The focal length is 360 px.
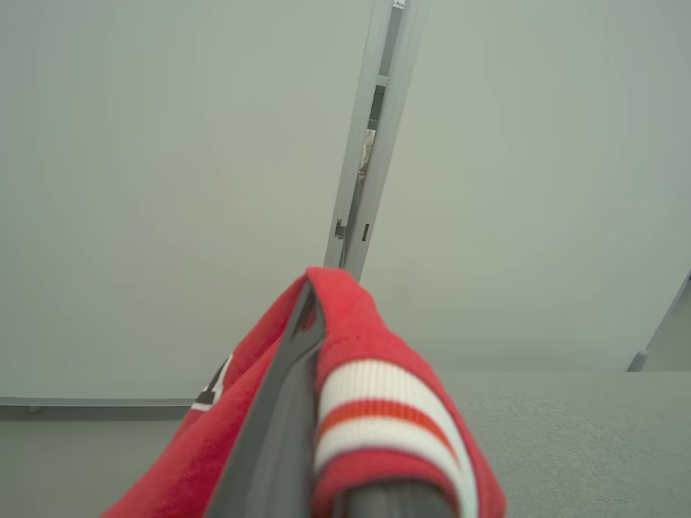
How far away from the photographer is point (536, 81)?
670 millimetres

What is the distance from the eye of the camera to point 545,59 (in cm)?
65.6

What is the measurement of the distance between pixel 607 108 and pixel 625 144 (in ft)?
0.343

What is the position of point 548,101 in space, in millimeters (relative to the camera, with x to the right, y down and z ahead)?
(386, -301, 693)

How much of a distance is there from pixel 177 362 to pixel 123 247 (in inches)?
10.34

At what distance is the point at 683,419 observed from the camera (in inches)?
21.86

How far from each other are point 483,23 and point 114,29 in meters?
0.582

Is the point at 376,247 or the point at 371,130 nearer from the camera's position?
the point at 371,130

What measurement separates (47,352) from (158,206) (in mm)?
365

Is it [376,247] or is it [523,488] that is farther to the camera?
[376,247]

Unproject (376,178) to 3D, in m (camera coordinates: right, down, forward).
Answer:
(0.058, -0.152, 0.671)

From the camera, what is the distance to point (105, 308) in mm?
614

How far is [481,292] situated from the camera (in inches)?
33.10

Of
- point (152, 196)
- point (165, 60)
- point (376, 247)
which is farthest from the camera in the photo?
point (376, 247)

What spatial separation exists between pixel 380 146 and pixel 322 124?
0.115 m

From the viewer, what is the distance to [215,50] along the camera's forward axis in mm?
511

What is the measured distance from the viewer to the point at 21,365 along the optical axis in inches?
23.88

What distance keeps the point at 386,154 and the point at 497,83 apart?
23.5 cm

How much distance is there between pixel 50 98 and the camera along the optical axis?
0.470 meters

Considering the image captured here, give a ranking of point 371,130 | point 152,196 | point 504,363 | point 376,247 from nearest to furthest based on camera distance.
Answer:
point 152,196
point 371,130
point 376,247
point 504,363

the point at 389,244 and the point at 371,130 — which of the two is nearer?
the point at 371,130

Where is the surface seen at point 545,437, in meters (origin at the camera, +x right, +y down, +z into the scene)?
(0.243, 0.218, 0.444)

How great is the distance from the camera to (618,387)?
62.3 centimetres
